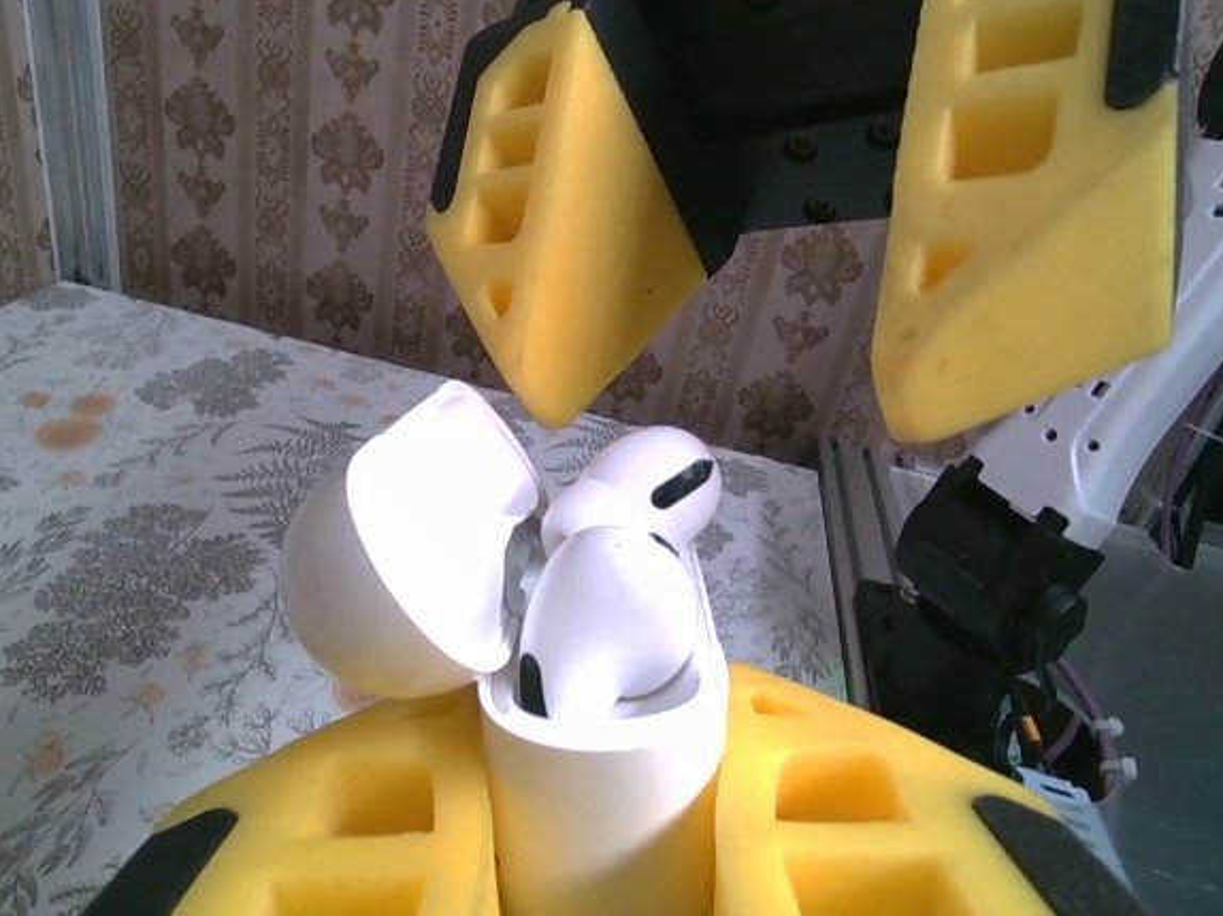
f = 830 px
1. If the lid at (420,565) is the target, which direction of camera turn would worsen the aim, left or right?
right
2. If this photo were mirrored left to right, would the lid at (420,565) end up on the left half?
no
